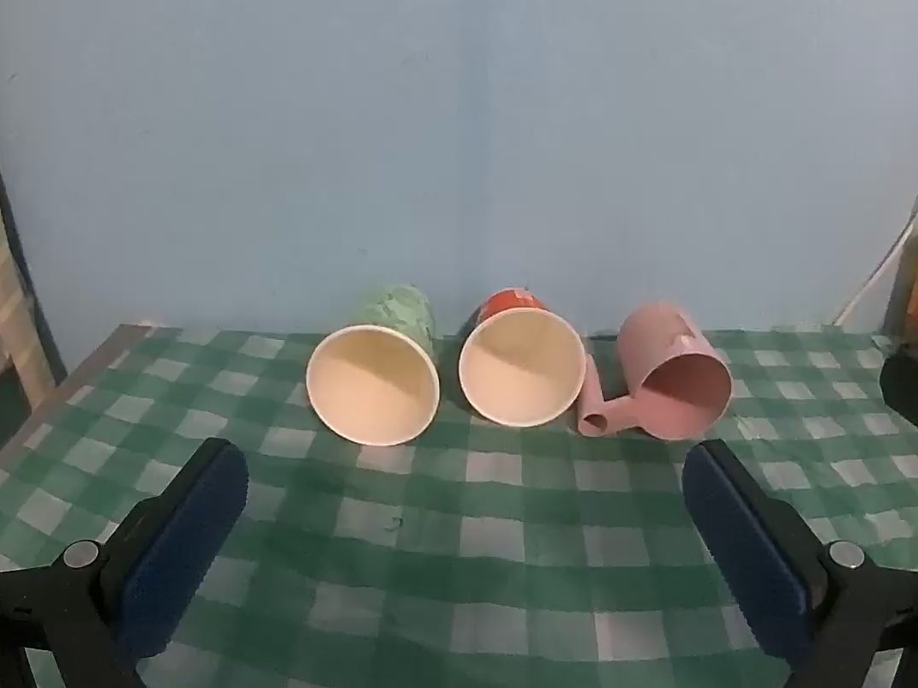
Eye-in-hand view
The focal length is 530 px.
Q: will need to grip the red paper cup at 522,362, how wide is it
Report lengths in cm.
A: 8.8
Q: Could you estimate how far the green paper cup at 376,375 is from the camera (cm)?
A: 38.4
Q: What's nearer the camera in this picture, the green checked tablecloth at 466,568 or the pink plastic mug?
A: green checked tablecloth
Q: Give an estimate of the distance between the pink plastic mug at 672,384 and the red paper cup at 522,362. Report lengths in cm.
A: 11.8
